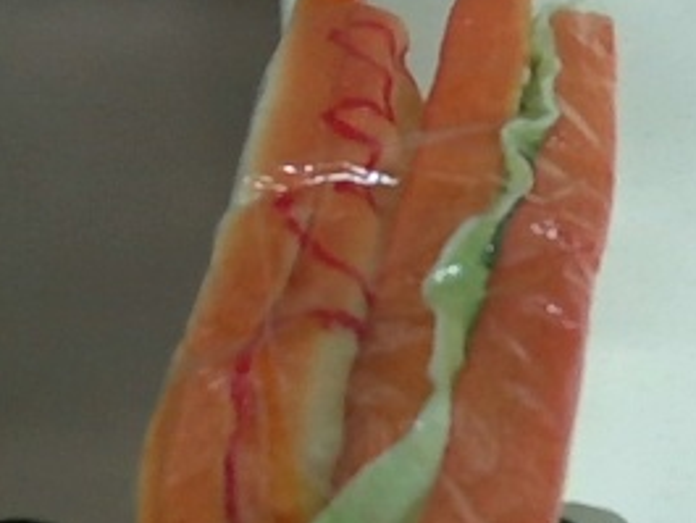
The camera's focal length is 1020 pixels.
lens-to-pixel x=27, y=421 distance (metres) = 0.297
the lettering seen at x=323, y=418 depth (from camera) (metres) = Not in view.
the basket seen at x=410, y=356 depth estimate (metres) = No basket in view.
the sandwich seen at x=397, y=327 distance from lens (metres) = 0.119
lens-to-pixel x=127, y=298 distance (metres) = 0.275
